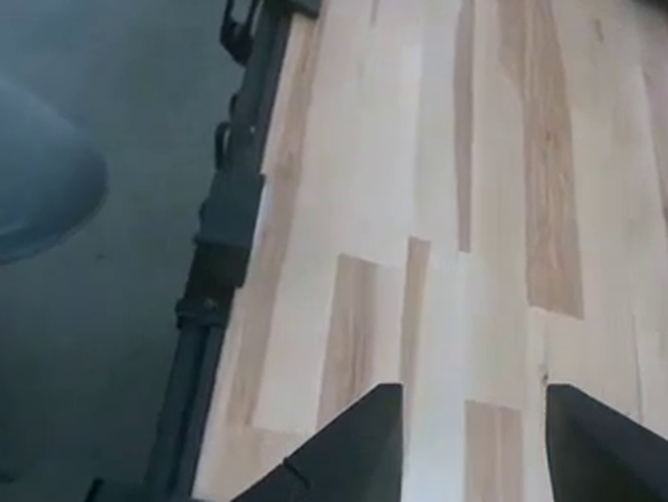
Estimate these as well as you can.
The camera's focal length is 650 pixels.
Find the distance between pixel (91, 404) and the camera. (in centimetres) 113.2
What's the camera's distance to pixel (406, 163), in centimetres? 44.1
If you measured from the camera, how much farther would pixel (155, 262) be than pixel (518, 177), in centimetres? 81.4
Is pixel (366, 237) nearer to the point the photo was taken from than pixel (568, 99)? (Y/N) Y
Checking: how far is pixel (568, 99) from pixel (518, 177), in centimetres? 11.4
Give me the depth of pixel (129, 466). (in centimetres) 109.7
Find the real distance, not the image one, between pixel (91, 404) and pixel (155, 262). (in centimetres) 29.0
